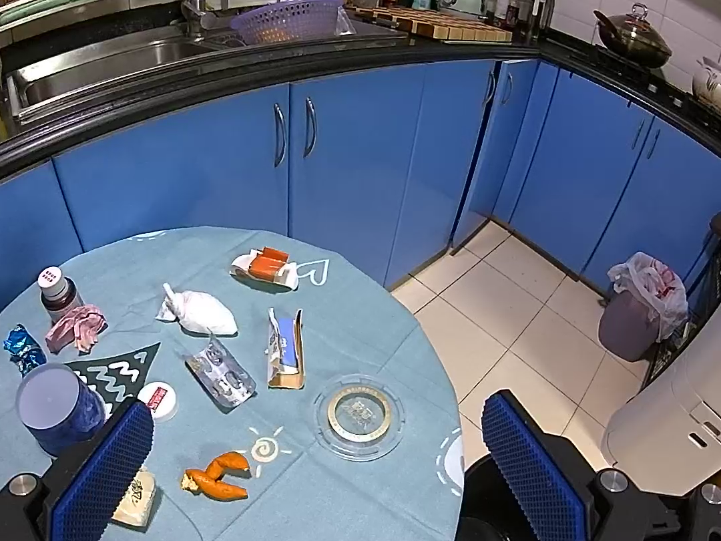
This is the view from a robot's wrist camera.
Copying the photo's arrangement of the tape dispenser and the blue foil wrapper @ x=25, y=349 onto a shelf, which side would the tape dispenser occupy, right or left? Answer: right
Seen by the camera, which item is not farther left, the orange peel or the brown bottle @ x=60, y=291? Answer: the orange peel
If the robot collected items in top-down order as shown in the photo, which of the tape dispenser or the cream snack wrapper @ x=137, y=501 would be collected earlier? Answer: the tape dispenser
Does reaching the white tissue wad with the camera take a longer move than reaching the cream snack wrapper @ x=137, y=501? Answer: yes
